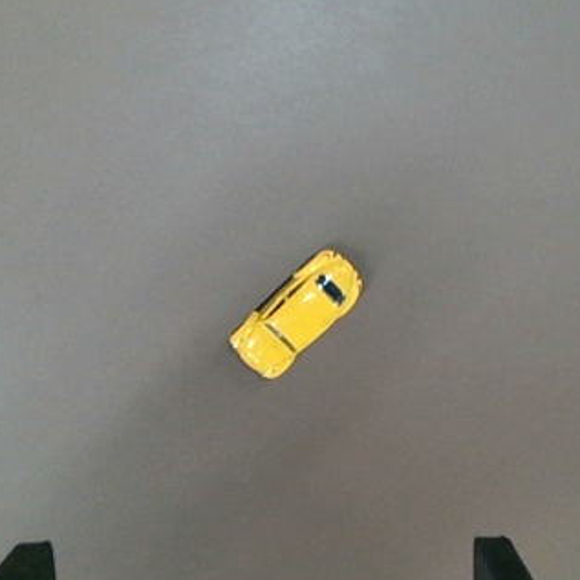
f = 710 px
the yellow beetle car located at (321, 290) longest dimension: 0.11 m
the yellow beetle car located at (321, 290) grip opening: 0.04 m
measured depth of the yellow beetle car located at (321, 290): 0.51 m
